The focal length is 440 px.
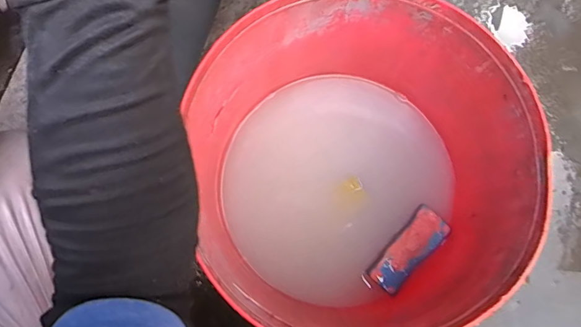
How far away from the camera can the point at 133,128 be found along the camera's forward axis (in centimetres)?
20.4

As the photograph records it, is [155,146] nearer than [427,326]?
Yes

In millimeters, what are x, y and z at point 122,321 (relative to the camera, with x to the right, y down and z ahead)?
(-85, 80, 221)

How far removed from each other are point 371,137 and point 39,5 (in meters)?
0.476

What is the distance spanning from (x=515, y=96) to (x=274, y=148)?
35.9cm

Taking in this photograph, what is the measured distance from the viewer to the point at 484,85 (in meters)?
0.409

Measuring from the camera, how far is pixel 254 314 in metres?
0.334

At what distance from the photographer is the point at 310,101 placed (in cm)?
67.9

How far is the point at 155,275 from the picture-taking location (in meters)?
0.240

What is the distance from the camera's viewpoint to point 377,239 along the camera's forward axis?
1.647 feet

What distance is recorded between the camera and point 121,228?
223 millimetres

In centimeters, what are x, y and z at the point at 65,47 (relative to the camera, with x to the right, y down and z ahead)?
(-9.4, -4.9, 18.4)

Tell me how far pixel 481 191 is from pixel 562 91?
0.423 metres

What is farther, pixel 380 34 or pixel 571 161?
pixel 571 161

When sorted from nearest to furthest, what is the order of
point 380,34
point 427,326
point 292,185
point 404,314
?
point 427,326 < point 404,314 < point 380,34 < point 292,185

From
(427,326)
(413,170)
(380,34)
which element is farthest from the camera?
(413,170)

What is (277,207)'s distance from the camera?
0.592 meters

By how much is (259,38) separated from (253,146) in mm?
283

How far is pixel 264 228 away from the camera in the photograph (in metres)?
0.580

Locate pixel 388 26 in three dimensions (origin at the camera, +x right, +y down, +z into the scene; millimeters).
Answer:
(97, -135, 432)

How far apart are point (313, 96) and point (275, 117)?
6.7 cm

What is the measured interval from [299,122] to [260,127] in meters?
0.064

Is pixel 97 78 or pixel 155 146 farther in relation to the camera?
pixel 155 146
